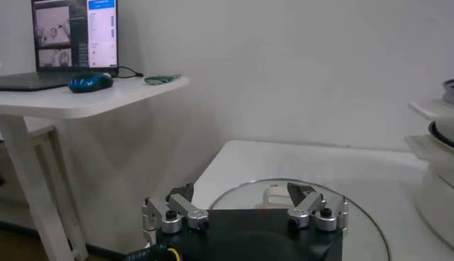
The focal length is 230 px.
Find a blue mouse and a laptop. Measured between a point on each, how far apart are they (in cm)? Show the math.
Blue mouse: pixel (89, 82), depth ≈ 44.4 cm
Laptop: pixel (74, 23), depth ≈ 74.3 cm
Offset in the image plane ≈ 34.2 cm
Depth offset = 74.3 - 44.4 = 29.9 cm
Straight-line distance = √(offset in the image plane² + depth offset²) = √(34.2² + 29.9²) = 45.4 cm
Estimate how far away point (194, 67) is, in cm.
73.6
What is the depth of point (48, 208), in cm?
79.8
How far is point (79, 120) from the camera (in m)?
0.955
